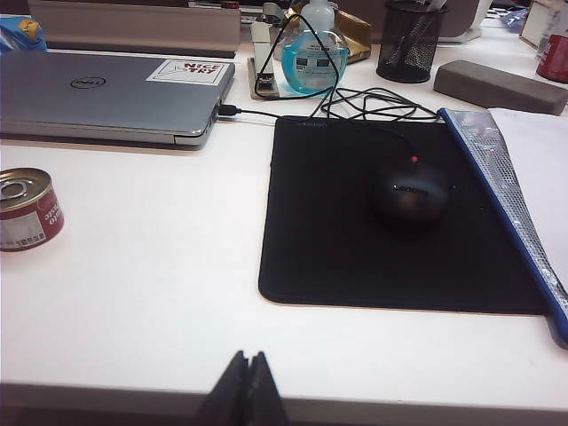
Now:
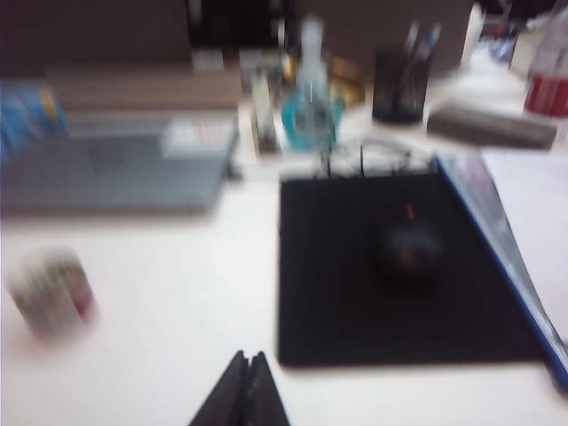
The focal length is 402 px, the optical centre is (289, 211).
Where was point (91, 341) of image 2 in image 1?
[59, 260]
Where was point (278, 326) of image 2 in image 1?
[264, 259]
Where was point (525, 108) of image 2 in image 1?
[538, 74]
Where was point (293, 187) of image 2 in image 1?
[289, 130]
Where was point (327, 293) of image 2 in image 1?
[319, 232]
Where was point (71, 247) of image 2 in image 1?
[45, 168]
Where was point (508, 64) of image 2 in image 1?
[519, 33]
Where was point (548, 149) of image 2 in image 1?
[559, 114]
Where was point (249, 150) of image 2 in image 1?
[245, 94]
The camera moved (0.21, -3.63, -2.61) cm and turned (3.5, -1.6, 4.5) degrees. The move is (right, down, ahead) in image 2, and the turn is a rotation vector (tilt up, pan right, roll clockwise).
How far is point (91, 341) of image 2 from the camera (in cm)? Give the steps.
Match in image 1: (59, 260)
Lens distortion: small
Without the rotation = (59, 260) rotated by (-3.5, 1.6, -4.5) degrees = (77, 302)
Disparity in y = 302 − 341 = -39 px
Pixels from centre = 302 − 211 = 91 px
Depth = (focal length × move down − pixels from centre × move ahead) ÷ disparity = (402 × (-3.63) − 91 × (-2.61)) ÷ (-39) = (-1459.26 − (-237.51)) ÷ (-39) = -1221.75 ÷ (-39) = 31.3 cm
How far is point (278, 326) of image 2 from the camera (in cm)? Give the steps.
Match in image 1: (264, 259)
Lens distortion: small
Without the rotation = (264, 259) rotated by (-3.5, 1.6, -4.5) degrees = (280, 285)
Disparity in y = 285 − 326 = -41 px
Pixels from centre = 285 − 211 = 74 px
Depth = (focal length × move down − pixels from centre × move ahead) ÷ disparity = (402 × (-3.63) − 74 × (-2.61)) ÷ (-41) = (-1459.26 − (-193.14)) ÷ (-41) = -1266.12 ÷ (-41) = 30.9 cm
